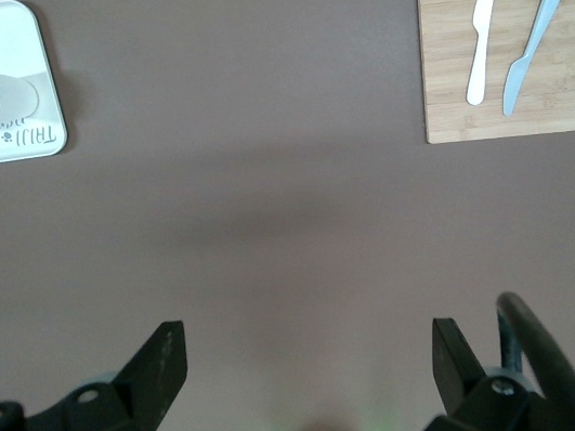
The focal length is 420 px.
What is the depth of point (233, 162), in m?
0.616
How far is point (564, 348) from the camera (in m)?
0.649
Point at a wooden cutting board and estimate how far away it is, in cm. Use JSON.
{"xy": [567, 94], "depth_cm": 57.0}
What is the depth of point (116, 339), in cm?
68.0
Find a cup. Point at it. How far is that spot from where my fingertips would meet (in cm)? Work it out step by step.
Where the fingertips would meet: at (308, 325), depth ~ 16.4 cm
Cup: at (12, 95), depth ~ 55.4 cm
Ahead = object depth - fingertip depth = 55.4 - 16.4 = 39.0 cm
Right of the fingertips ~ -42.2 cm
Down from the fingertips ~ -16.3 cm
Distance = sqrt(ahead**2 + right**2 + down**2) = sqrt(39.0**2 + (-42.2)**2 + (-16.3)**2) = 59.7 cm
